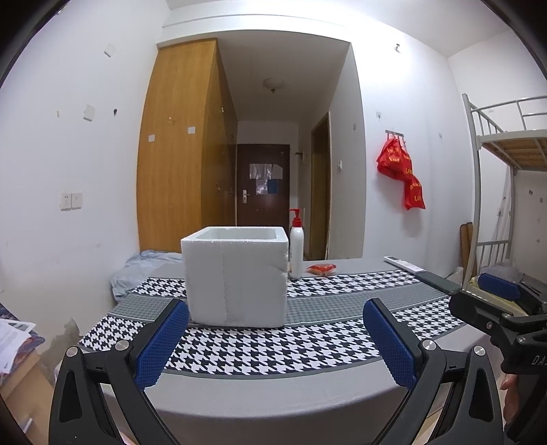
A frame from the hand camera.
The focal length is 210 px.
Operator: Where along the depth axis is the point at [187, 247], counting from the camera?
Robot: 12.7 inches
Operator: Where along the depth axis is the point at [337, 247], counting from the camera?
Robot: 84.2 inches
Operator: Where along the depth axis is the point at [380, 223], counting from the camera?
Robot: 61.3 inches
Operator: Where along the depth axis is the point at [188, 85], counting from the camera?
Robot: 51.8 inches
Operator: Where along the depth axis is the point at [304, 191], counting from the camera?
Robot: 138.4 inches
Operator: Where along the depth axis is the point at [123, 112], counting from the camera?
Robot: 41.0 inches
